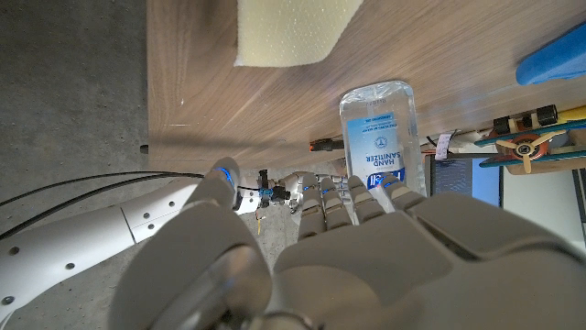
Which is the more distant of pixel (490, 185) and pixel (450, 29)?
Pixel (490, 185).

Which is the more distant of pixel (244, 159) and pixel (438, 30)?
Pixel (244, 159).

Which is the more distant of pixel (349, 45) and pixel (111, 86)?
Pixel (111, 86).

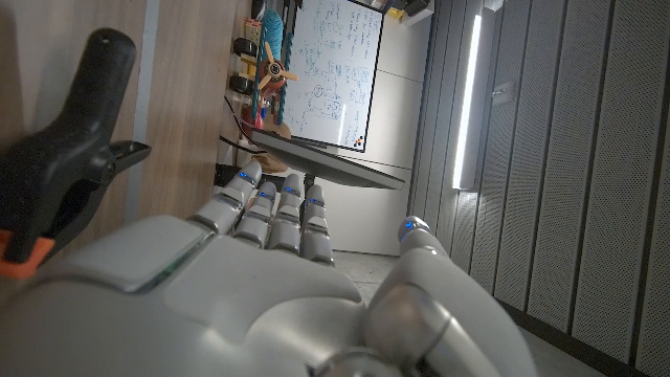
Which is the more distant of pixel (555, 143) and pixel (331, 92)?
Pixel (331, 92).

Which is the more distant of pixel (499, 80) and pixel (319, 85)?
Pixel (319, 85).

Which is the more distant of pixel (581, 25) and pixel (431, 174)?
Pixel (431, 174).

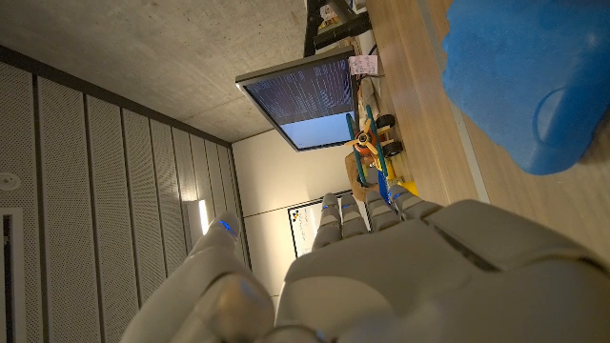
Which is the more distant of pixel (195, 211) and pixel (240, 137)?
Pixel (240, 137).

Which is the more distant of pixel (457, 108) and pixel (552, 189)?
Pixel (457, 108).

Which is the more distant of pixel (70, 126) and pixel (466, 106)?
Pixel (70, 126).

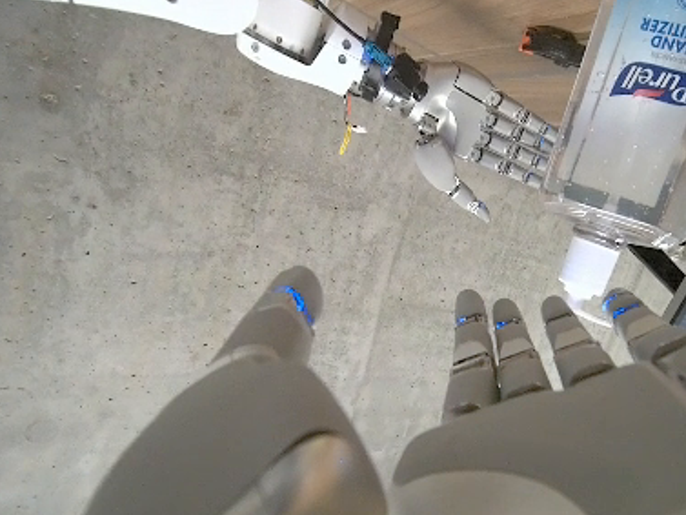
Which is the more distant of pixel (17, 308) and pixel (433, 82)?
Pixel (17, 308).

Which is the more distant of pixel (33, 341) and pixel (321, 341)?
Pixel (321, 341).

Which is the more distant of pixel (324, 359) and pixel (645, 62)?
Pixel (324, 359).

